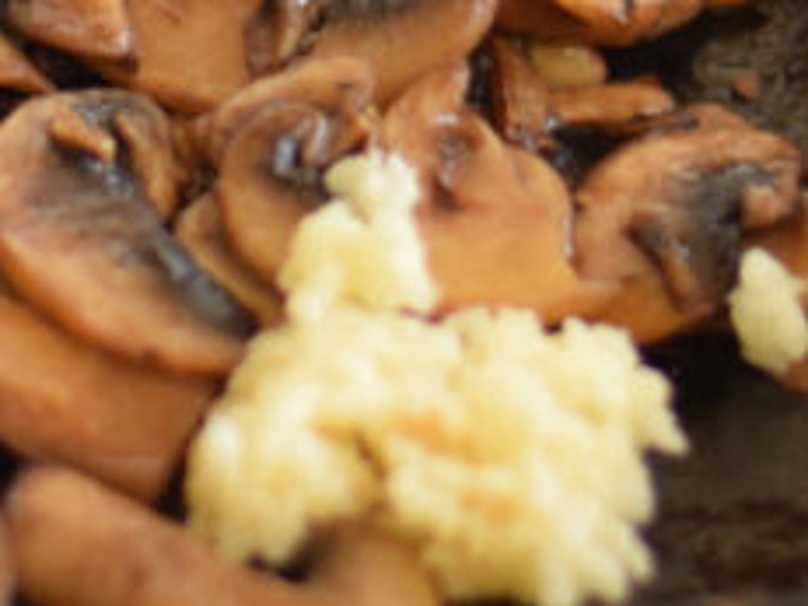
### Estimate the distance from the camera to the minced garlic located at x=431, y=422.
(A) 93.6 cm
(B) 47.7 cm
B

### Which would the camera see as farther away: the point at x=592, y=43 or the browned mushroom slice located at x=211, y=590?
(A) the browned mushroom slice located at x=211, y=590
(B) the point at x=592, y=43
B

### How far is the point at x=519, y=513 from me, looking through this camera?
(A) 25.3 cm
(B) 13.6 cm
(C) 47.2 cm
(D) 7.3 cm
C

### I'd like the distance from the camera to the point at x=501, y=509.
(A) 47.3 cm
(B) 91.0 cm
A

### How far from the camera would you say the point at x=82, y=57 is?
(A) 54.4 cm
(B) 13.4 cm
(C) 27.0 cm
A

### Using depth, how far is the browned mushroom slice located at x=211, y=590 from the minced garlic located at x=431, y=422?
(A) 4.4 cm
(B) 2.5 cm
B

